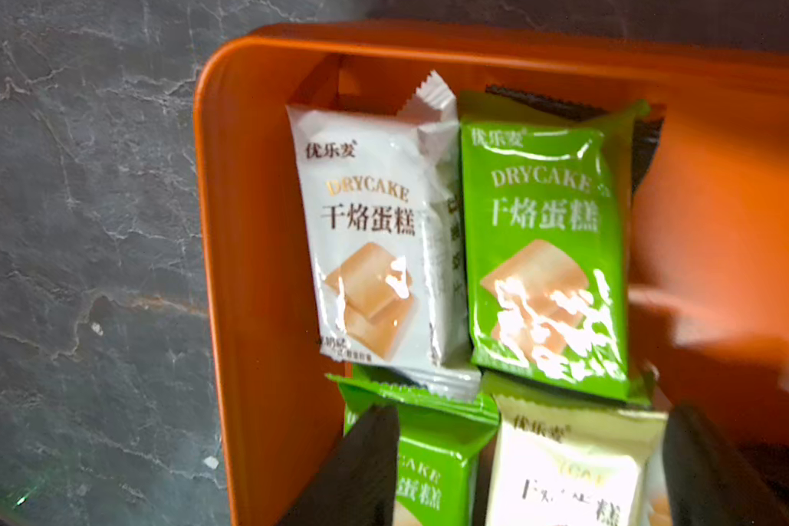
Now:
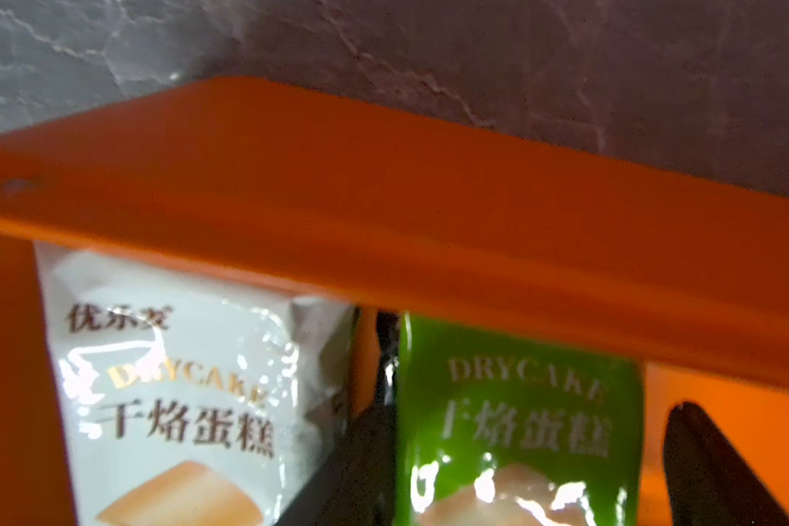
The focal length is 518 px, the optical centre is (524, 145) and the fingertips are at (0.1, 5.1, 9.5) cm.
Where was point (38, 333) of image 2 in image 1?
[291, 170]
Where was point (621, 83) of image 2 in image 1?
out of view
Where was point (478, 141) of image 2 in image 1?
[532, 33]
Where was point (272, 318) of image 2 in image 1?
[408, 141]
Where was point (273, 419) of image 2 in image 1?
[413, 208]
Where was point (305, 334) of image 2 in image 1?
[427, 150]
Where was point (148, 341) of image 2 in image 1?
[345, 165]
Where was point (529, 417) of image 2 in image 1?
[544, 206]
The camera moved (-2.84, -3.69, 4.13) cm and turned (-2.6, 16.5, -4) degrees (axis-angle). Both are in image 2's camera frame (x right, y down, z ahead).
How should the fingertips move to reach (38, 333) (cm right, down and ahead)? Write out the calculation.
Same point in image 1: (291, 170)
Lens distortion: small
Without the rotation = (291, 170) rotated by (2.6, -16.5, 4) degrees = (78, 123)
Disparity in y = 123 - 333 = -210 px
Pixels from centre = 123 - 145 = -22 px
Depth = (focal length · move down - pixels from centre · move ahead) / disparity = (518 · (-3.69) - (-22) · 4.13) / (-210) = (-1911.42 - (-90.86)) / (-210) = -1820.56 / (-210) = 8.7 cm
Right of the camera ≈ -8.2 cm
Down from the camera ≈ 3.0 cm
From the fingertips = (right, down, depth) - fingertips = (-8.2, 3.0, 8.7) - (0.1, 5.1, 9.5) = (-8.3, -2.1, -0.8) cm
Between the fingers? no
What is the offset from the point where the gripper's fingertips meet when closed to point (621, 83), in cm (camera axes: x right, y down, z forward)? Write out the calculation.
Same point in image 1: out of view, so can't triangulate
Depth ≈ 10.7 cm
Right of the camera = (x - centre x) · depth / focal length = (621 - 524) · 10.7 / 518 = 2.0 cm
Down from the camera = (y - centre y) · depth / focal length = (83 - 145) · 10.7 / 518 = -1.3 cm
From the fingertips = (right, down, depth) - fingertips = (2.0, -1.3, 10.7) - (0.1, 5.1, 9.5) = (1.9, -6.4, 1.2) cm
Between the fingers? no
